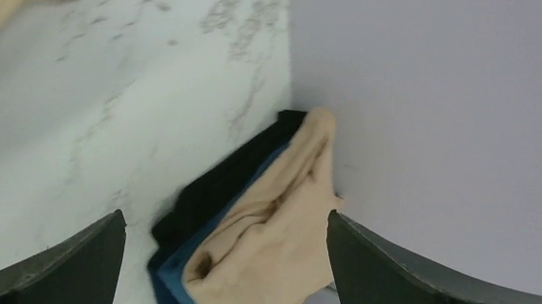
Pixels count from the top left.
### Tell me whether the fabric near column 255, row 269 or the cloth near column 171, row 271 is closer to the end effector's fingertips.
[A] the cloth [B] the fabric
[A] the cloth

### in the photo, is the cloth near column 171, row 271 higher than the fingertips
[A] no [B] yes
[A] no

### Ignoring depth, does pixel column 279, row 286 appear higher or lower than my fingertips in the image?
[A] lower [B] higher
[A] lower

